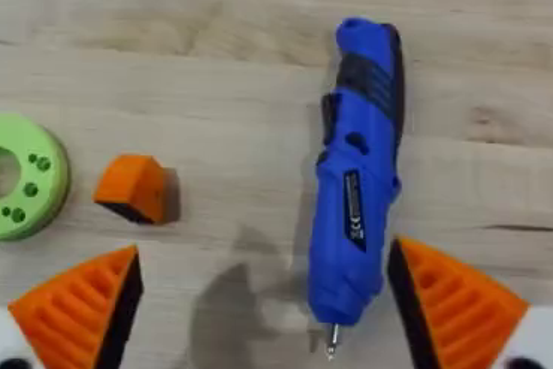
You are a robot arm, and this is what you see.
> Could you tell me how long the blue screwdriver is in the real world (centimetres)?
20.2 cm.
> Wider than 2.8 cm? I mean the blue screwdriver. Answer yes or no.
Yes.
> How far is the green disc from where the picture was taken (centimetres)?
36.9 cm.
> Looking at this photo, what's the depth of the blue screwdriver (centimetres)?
35.6 cm.
